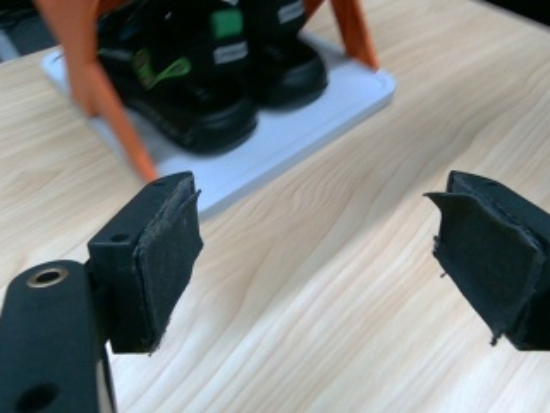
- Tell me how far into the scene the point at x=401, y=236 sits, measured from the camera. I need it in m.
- I'd estimate 0.25 m.
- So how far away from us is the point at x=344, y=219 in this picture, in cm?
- Roughly 26 cm from the viewpoint.
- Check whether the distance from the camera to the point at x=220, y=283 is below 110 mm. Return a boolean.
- false
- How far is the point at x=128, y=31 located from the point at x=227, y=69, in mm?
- Estimated: 96 mm.
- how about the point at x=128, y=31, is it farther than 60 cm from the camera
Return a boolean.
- false
